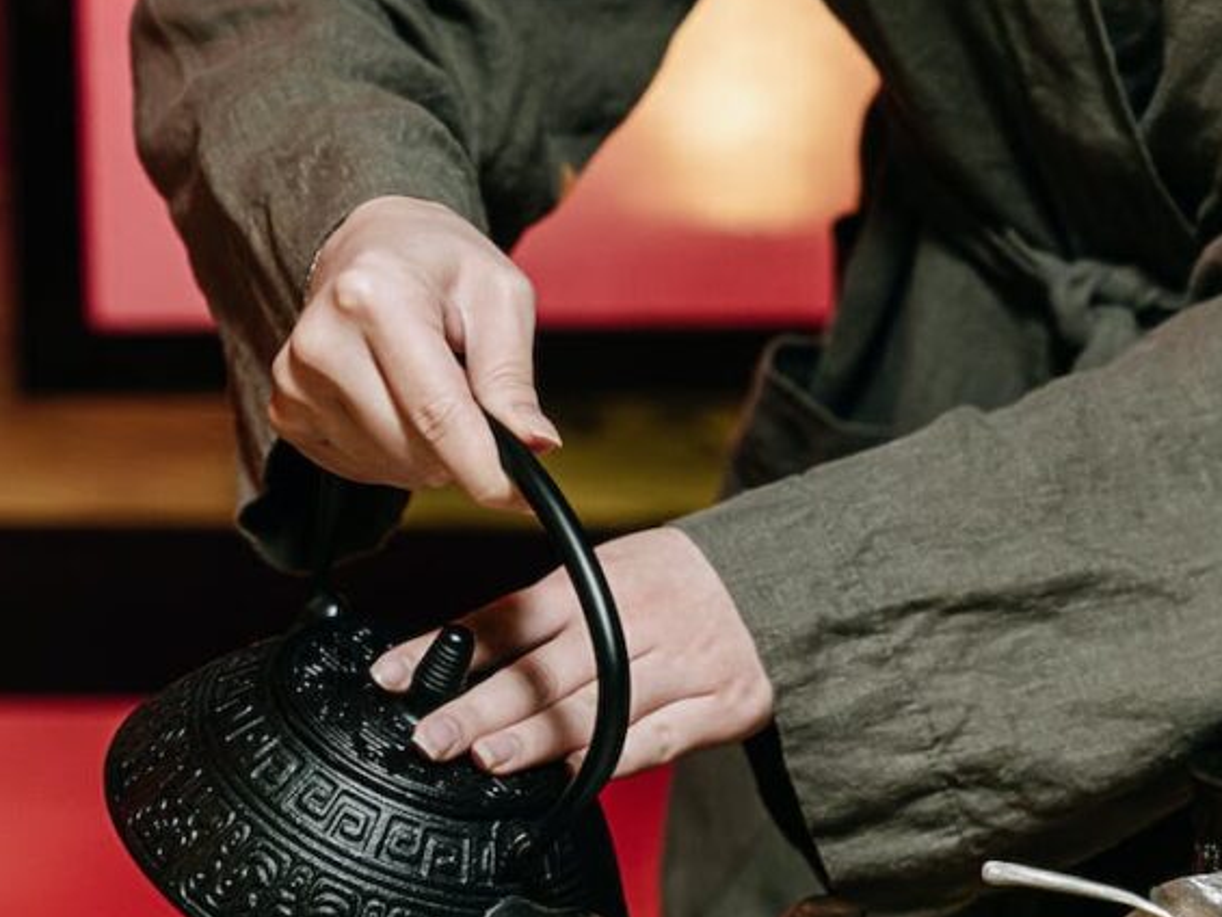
Estimate how far from the lens the black cast iron teapot at <381, 816> is.
131 centimetres.

What's the straight distance from the teapot lid at <386, 721> over to the black cast iron teapot at <381, 816>?
3 centimetres.

the teapot lid at <386, 721> further from lens than the spot at pixel <786, 383>
Reply YES or NO.
NO.

